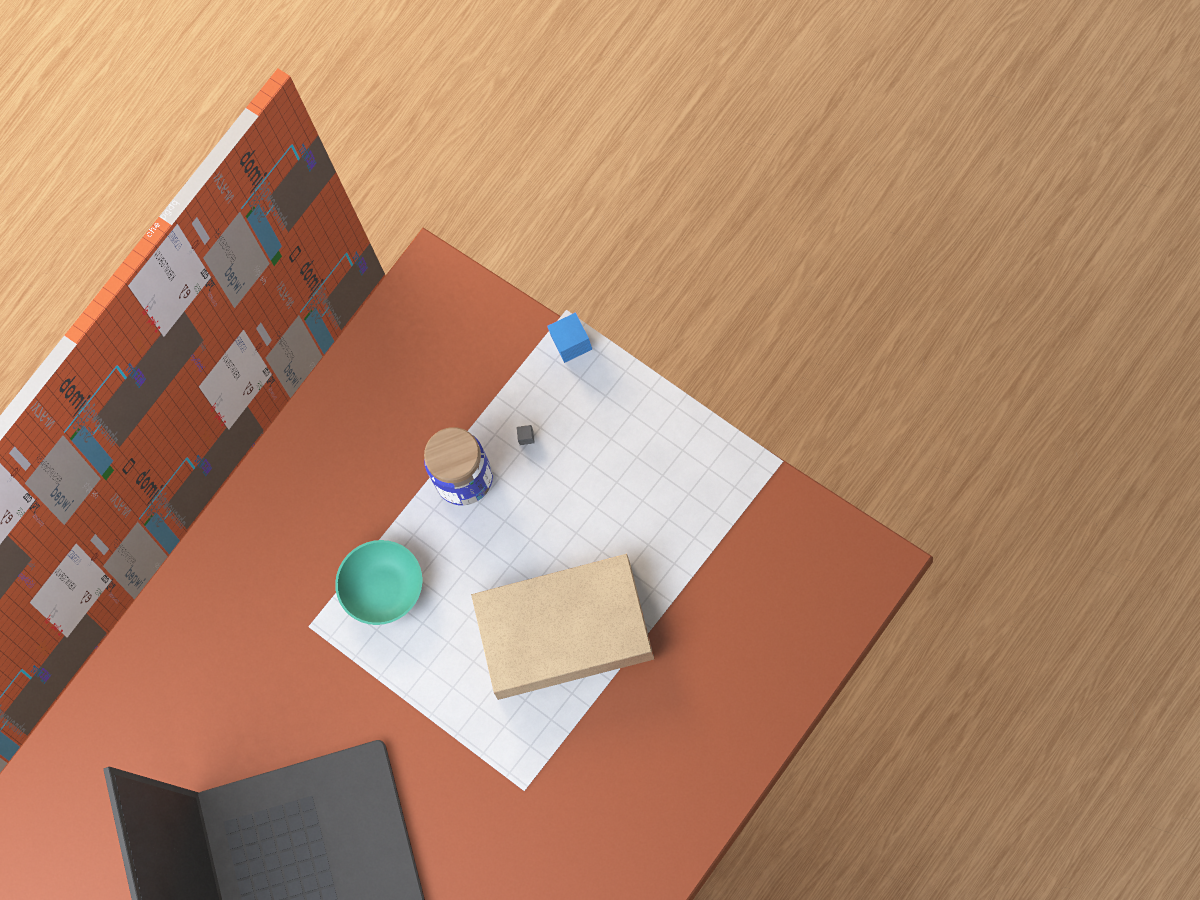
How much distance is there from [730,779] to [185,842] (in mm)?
646

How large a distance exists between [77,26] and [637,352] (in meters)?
1.088

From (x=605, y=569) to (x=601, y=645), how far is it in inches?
3.72

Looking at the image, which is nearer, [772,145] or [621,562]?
[621,562]

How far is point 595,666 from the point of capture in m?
3.577

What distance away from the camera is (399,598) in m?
3.666

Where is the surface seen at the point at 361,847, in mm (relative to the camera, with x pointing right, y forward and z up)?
(-283, 3564, -472)

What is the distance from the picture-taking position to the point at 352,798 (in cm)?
358.5

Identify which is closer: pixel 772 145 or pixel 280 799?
pixel 280 799

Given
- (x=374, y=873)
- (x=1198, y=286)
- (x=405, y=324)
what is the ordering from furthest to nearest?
(x=1198, y=286) > (x=405, y=324) > (x=374, y=873)

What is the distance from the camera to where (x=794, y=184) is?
181.75 inches

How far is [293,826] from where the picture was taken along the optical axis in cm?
358.1

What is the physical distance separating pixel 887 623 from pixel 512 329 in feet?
1.977

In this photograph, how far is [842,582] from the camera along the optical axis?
361.5 centimetres

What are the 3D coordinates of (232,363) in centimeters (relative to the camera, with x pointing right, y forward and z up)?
(-48.7, 398.0, 11.5)

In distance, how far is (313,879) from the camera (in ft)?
11.671

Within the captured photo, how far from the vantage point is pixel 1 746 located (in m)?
4.038
